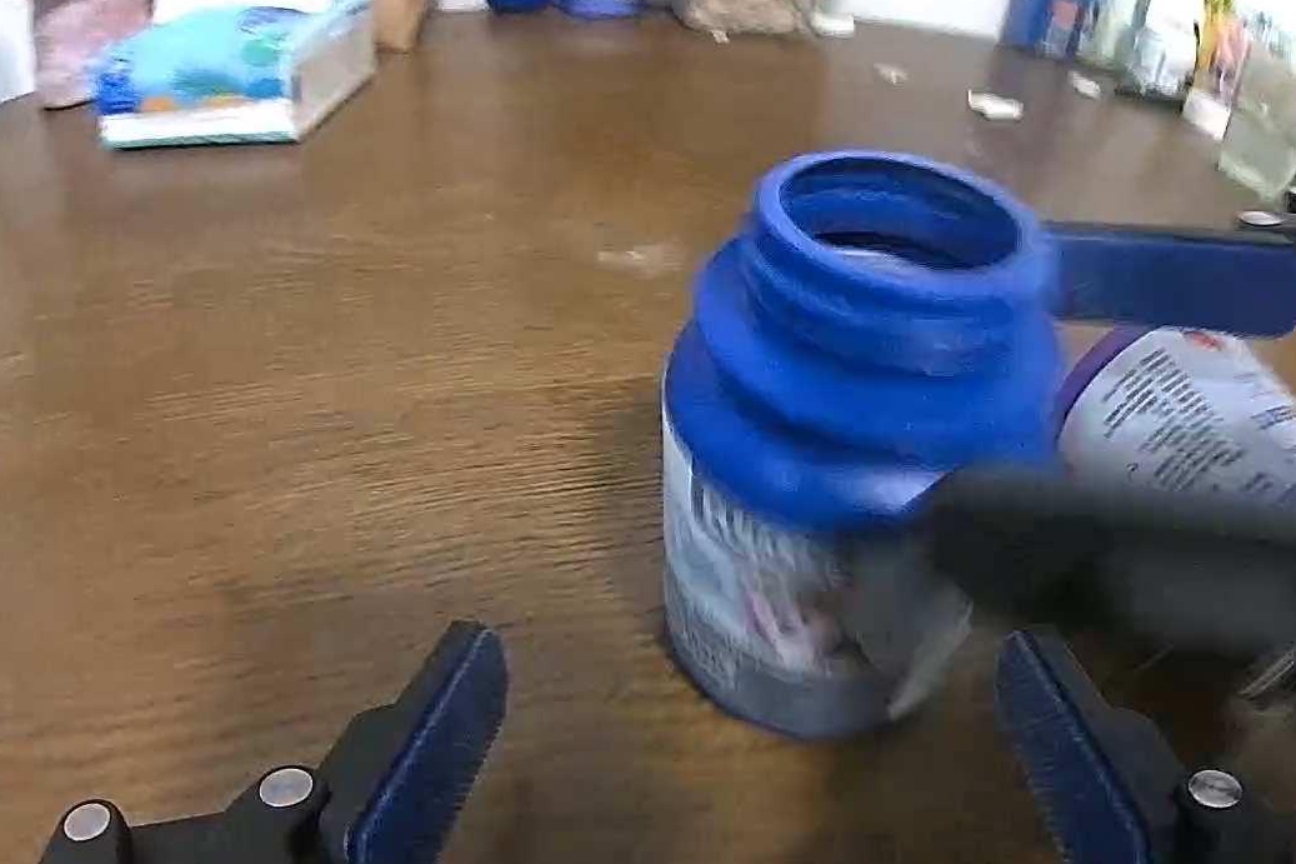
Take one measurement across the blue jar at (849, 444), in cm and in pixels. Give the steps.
Actual size ≈ 5.4 cm
Endpoints: (664, 430), (1049, 460)
Size in the image = sqrt((1049 - 664)^2 + (460 - 430)^2) = 386 px
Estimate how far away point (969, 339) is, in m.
0.090
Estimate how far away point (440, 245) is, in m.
0.253
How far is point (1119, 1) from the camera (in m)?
0.576
